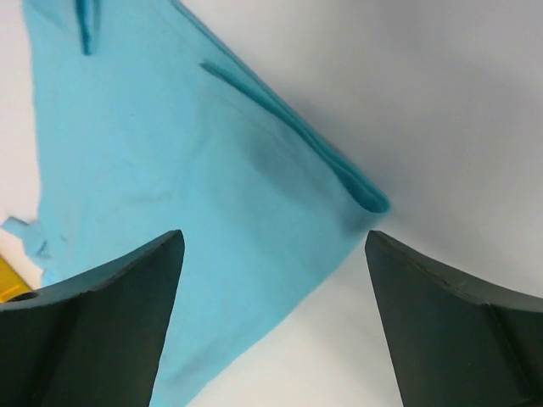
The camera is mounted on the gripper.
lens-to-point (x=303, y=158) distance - 202mm
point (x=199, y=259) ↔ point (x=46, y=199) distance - 316mm
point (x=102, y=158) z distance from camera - 337mm
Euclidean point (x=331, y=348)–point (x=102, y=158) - 285mm
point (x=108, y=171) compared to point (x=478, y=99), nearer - Point (x=478, y=99)
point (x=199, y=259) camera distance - 305mm
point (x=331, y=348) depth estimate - 264mm
